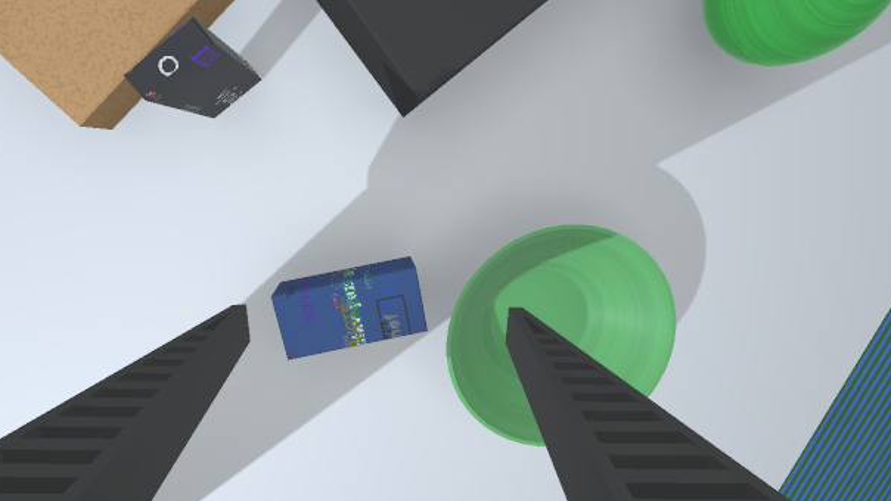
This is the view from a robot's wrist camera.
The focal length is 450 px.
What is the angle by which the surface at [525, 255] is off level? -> about 47°
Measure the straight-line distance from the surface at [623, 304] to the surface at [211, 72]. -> about 8 inches
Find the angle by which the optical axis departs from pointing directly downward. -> about 16°
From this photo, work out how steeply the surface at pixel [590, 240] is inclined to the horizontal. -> about 50°
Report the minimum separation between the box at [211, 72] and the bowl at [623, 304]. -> about 5 inches
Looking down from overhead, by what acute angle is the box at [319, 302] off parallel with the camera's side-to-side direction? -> about 9°
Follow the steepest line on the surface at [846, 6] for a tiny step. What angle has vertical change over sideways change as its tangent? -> about 36°
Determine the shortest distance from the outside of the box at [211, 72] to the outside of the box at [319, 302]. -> about 3 inches
